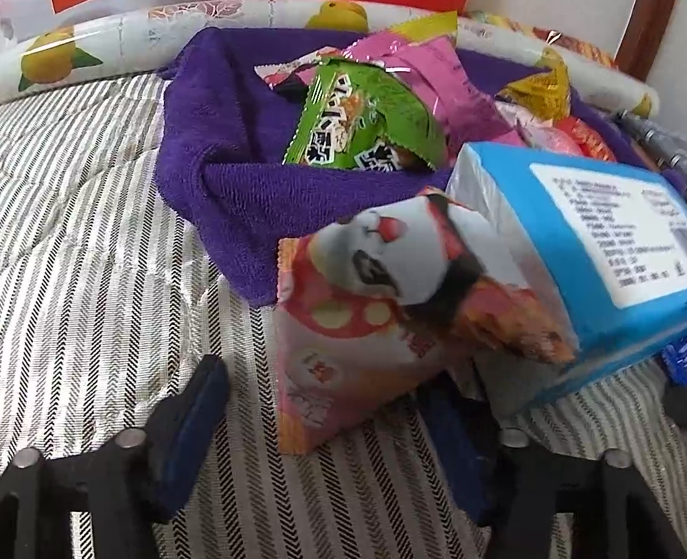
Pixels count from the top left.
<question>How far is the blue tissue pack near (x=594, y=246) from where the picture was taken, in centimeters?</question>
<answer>10.4cm</answer>
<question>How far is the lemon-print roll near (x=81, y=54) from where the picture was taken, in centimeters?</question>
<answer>21.0cm</answer>
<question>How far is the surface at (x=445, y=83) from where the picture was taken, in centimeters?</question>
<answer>16.3cm</answer>
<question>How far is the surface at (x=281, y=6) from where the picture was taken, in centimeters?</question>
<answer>24.5cm</answer>
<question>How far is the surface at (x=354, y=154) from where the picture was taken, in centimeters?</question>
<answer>14.5cm</answer>
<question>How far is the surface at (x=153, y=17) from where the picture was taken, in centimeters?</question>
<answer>21.7cm</answer>
